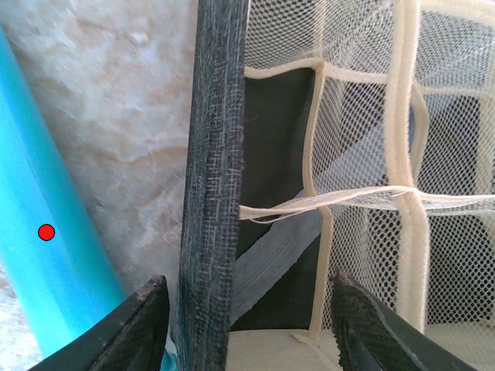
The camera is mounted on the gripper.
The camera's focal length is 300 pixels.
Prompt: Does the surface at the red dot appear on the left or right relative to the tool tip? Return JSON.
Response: {"value": "left"}

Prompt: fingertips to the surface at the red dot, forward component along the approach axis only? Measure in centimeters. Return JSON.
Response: {"value_cm": 2.2}

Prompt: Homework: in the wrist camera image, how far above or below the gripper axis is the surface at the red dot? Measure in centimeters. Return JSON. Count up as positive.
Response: {"up_cm": 0.7}

